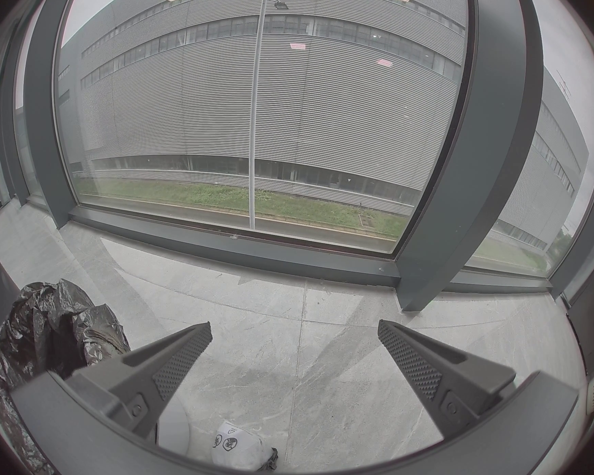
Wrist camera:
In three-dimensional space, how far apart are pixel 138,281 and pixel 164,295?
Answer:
approx 104 mm
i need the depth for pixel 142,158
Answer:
About 389 mm from the camera.
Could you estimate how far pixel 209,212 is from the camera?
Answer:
About 480 mm.
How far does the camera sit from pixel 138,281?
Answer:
The depth is 362 mm.
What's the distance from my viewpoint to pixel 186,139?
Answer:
360 mm.
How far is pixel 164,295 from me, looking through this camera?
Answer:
353 mm, roughly.
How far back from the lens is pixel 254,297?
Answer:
Roughly 397 mm from the viewpoint.
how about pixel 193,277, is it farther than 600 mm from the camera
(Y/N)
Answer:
N
